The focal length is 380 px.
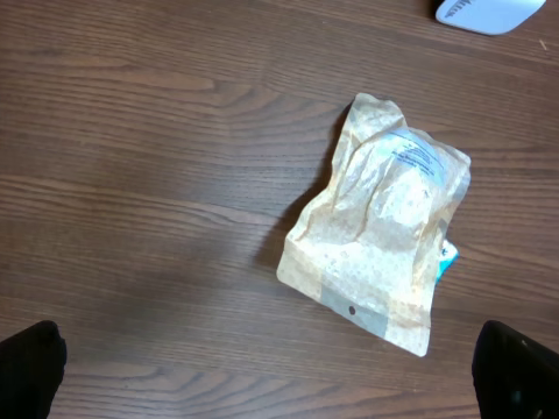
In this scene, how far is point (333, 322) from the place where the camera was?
1.284 ft

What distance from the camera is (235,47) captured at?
375mm

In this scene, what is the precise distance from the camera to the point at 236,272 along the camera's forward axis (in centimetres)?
37.1

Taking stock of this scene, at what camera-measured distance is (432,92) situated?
42.0 cm

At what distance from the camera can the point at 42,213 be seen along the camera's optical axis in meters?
0.33

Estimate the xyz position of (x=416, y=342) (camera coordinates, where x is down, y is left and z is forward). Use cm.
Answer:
(11.8, -12.0, 34.3)

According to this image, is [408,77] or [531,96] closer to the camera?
[408,77]

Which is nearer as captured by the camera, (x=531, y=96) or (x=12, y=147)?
(x=12, y=147)

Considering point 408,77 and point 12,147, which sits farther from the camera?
point 408,77

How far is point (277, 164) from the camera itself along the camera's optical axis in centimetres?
38.1

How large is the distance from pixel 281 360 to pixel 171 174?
21.4cm

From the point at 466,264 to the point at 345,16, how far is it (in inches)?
11.60

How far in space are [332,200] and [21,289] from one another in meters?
0.30

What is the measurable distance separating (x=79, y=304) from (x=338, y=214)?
0.839ft

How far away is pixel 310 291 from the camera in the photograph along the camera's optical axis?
0.32 meters

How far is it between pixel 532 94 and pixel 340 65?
0.23 m

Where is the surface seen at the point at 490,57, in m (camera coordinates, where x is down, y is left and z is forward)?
(-0.169, -0.234, 0.436)

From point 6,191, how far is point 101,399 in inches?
8.45

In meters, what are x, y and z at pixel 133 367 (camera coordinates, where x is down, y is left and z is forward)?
(0.151, 0.140, 0.349)

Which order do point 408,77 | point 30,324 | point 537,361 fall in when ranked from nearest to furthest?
point 537,361 < point 30,324 < point 408,77

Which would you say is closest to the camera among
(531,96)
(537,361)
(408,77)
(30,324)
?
(537,361)

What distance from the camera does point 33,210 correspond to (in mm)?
332

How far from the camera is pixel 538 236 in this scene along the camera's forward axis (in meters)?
0.45
